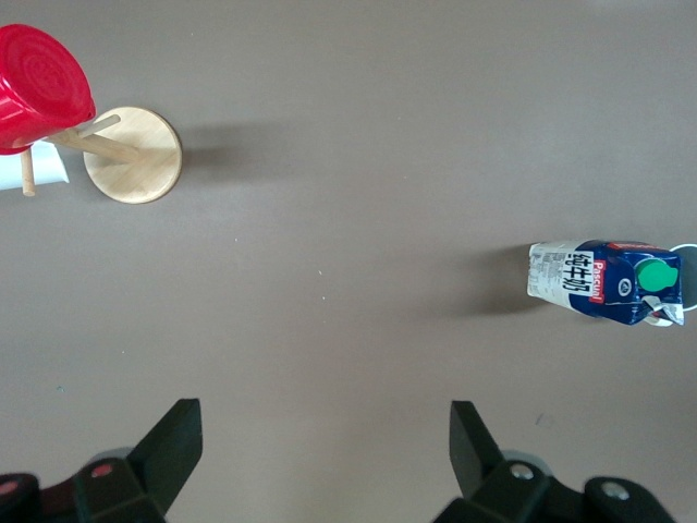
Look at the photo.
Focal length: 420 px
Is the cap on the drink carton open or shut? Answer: Shut
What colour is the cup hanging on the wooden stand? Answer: Bright red
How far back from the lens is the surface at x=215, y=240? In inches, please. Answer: About 22.8 in
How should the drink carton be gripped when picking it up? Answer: Hold it gently by its sides so the carton isn't crushed.
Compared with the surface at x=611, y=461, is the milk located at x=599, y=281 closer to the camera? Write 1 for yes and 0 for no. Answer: 1
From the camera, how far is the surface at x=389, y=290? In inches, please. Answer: About 23.4 in
